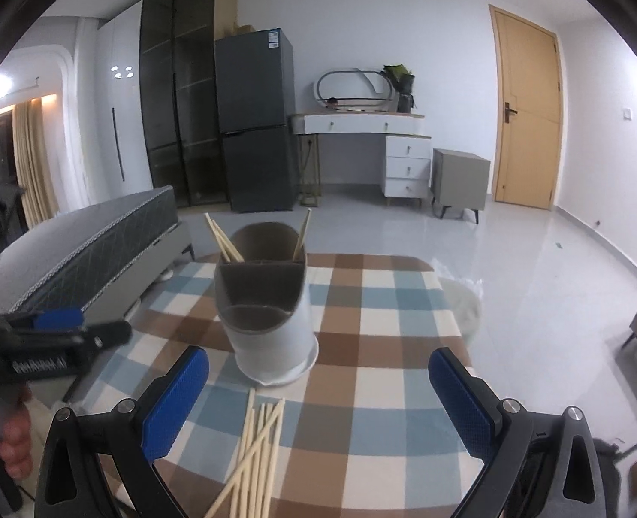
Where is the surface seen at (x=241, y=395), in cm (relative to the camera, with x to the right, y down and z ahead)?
(-10.0, 17.5, 29.9)

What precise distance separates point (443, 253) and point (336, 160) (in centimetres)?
137.6

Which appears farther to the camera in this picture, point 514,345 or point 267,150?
point 267,150

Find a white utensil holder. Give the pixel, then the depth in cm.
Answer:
(270, 317), 27.7 cm

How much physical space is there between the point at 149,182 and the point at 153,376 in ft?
7.62

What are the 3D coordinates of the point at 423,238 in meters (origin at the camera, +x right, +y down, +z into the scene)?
(0.622, -0.124, 1.489)

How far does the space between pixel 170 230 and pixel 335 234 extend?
3.043ft

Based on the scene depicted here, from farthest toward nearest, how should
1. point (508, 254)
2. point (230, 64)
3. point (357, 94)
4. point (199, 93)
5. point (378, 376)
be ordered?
1. point (357, 94)
2. point (199, 93)
3. point (230, 64)
4. point (508, 254)
5. point (378, 376)

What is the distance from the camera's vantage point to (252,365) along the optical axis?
293mm

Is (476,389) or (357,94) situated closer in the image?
(476,389)

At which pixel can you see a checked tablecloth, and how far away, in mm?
[381, 330], 394 mm

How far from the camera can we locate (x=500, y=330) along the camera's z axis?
31.01 inches

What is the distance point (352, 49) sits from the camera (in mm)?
1701

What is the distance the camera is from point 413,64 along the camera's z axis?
1.70 m

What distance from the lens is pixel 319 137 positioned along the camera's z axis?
85.40 inches

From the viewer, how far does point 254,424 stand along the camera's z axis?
26.1cm

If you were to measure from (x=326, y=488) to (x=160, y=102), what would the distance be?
2512 mm

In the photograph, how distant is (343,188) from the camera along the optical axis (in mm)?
2367

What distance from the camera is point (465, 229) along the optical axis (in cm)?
160.0
